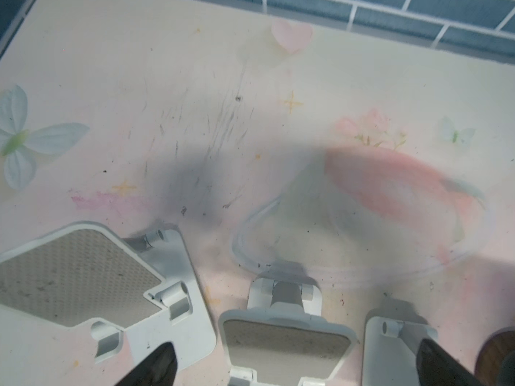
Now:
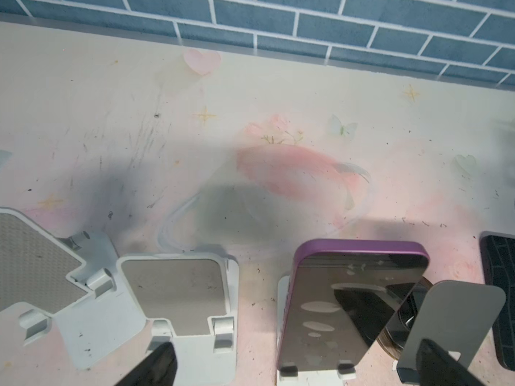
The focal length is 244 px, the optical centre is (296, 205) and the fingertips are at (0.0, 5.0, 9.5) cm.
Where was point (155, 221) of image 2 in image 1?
[230, 224]
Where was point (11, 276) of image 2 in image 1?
[90, 294]
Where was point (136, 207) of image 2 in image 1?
[211, 205]
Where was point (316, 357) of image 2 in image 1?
out of view
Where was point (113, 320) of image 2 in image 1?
[183, 339]
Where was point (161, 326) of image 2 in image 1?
[243, 371]
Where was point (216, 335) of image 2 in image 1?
out of view
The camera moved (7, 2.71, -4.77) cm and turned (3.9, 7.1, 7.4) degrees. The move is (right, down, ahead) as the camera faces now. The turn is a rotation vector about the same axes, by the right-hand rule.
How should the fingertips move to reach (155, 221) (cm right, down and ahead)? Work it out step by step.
Match in image 1: (230, 224)
Lens distortion: small
Corrected for the turn = (230, 224) rotated by (-3.9, -7.1, -7.4) degrees = (200, 253)
Disparity in x = 200 - 155 = 45 px
Pixels from centre = 200 - 296 = -96 px
Depth = (focal length * move right - pixels from centre * move ahead) / disparity = (244 * 7 - (-96) * (-4.77)) / 45 = (1708 - 457.92) / 45 = 1250.08 / 45 = 27.8 cm
Right of the camera ~ -16.1 cm
Down from the camera ~ 1.6 cm
From the fingertips = (right, down, depth) - fingertips = (-16.1, 1.6, 27.8) - (0.0, 5.0, 9.5) = (-16.1, -3.4, 18.3) cm
If I closed now, would that point be between the fingertips? no
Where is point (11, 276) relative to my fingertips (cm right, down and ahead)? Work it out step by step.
Match in image 1: (90, 294)
Lens distortion: small
Corrected for the turn = (90, 294) rotated by (-3.9, -7.1, -7.4) degrees = (40, 358)
Disparity in y = 358 - 276 = 82 px
Pixels from centre = 358 - 205 = 153 px
Depth = (focal length * move down - pixels from centre * move ahead) / disparity = (244 * 2.71 - 153 * (-4.77)) / 82 = (661.24 - (-729.81)) / 82 = 1391.05 / 82 = 17.0 cm
Right of the camera ~ -19.9 cm
Down from the camera ~ 4.6 cm
From the fingertips = (right, down, depth) - fingertips = (-19.9, 4.6, 17.0) - (0.0, 5.0, 9.5) = (-19.9, -0.4, 7.5) cm
If I closed now, would that point be between the fingertips? no
